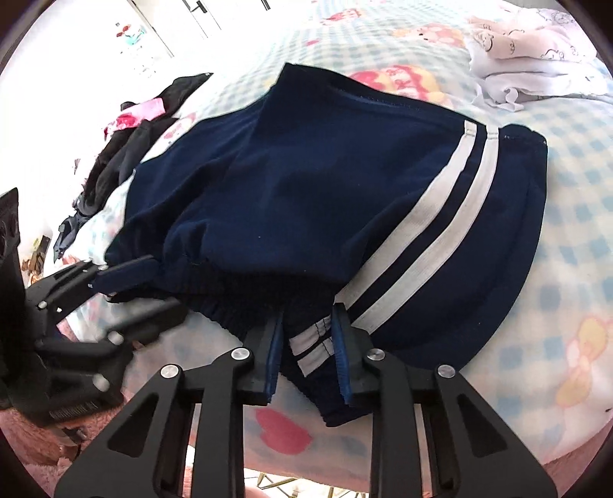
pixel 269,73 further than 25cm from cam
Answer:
Yes
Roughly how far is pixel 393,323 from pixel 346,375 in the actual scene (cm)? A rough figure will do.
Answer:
Around 5cm
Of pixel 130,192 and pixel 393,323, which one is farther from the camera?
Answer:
Pixel 130,192
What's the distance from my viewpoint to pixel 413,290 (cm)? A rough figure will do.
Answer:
Around 11cm
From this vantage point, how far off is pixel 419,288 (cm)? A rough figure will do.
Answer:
Around 11cm
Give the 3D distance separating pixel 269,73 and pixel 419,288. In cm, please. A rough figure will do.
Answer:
Around 40cm
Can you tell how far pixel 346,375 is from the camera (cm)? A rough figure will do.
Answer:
Around 7cm
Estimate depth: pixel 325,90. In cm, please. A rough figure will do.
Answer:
Around 19cm
